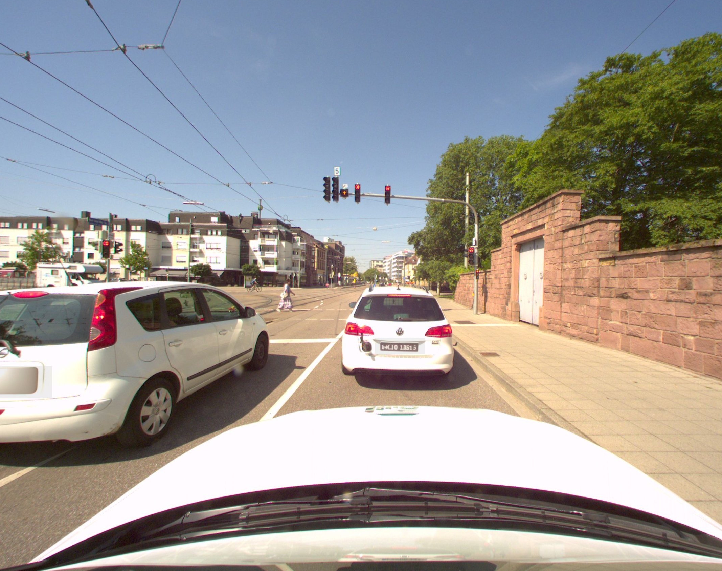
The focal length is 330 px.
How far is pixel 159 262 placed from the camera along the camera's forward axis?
6969 centimetres

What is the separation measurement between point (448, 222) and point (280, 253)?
5427cm

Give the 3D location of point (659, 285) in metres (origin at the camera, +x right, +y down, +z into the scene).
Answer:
(5.18, 0.00, 5.26)

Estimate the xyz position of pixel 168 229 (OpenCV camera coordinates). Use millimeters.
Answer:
(-38522, -11283, 69973)

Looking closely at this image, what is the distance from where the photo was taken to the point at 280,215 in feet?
65.9

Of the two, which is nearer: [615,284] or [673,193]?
[615,284]

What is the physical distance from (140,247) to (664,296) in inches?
2668

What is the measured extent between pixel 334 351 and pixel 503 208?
70.5ft

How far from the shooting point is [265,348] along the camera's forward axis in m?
6.08

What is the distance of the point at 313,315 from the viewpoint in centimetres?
1486

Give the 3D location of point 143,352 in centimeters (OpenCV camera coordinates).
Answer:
(-201, 61, 325)

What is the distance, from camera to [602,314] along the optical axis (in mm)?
6767

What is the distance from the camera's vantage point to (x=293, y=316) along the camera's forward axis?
1432cm

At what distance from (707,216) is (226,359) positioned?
15.3 m

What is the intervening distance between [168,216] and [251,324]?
7847cm

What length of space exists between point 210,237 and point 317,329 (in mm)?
65801

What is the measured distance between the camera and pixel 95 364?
9.72 feet

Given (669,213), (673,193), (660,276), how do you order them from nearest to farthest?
(660,276), (669,213), (673,193)

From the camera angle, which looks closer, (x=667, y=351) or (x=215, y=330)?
(x=215, y=330)

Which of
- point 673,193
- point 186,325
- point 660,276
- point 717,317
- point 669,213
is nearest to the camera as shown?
point 186,325

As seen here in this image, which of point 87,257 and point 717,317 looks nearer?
point 717,317

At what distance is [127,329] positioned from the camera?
10.4ft

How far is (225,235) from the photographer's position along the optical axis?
68.4 meters
